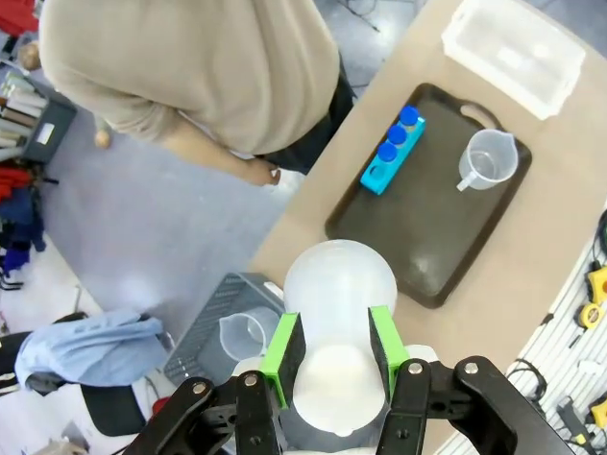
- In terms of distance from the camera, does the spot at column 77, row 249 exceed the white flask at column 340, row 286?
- Yes
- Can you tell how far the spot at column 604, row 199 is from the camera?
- 56.4 cm
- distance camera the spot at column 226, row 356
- 76.3 cm
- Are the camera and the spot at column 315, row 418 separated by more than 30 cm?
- No
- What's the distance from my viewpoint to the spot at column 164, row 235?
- 189.4 cm
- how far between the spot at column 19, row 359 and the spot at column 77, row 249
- 104.2 cm
